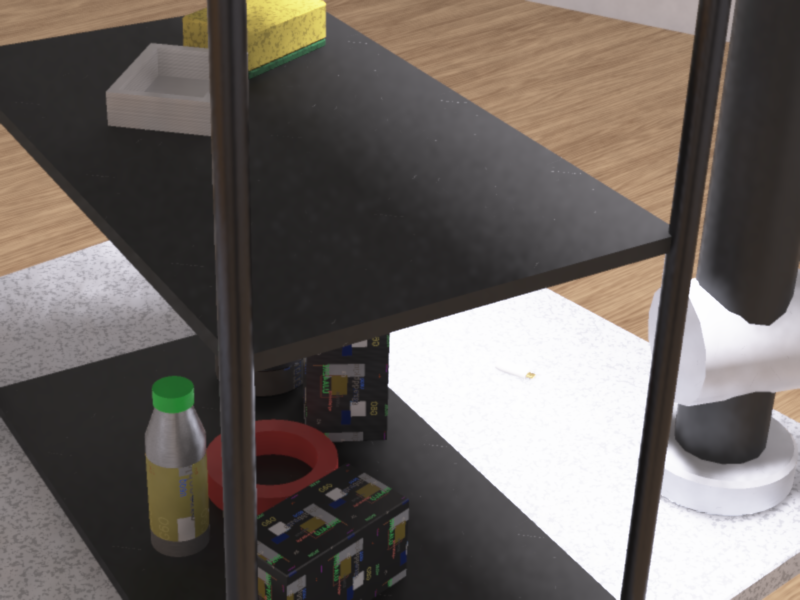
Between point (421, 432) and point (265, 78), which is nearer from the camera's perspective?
point (265, 78)

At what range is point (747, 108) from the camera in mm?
1120

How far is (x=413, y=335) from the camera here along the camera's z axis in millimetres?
1495

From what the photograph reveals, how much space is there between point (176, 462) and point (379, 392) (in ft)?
0.729

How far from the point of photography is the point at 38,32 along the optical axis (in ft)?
13.366

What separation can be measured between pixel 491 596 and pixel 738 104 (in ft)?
1.336

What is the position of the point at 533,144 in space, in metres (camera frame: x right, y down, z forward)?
(0.095, -0.111, 1.094)

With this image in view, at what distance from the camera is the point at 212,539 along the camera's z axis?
3.924 ft

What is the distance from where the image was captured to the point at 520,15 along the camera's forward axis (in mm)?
4309

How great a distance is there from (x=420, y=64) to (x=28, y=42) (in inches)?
109.11

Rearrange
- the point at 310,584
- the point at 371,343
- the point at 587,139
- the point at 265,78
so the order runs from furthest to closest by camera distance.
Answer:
1. the point at 587,139
2. the point at 371,343
3. the point at 265,78
4. the point at 310,584

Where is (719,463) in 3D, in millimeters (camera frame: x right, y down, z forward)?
(263, 135, 1265)

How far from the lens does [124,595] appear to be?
1.142m

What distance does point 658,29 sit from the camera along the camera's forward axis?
13.922ft

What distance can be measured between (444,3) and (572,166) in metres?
3.399

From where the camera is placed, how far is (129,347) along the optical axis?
145.9cm

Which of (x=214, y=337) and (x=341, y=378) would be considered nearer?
(x=214, y=337)
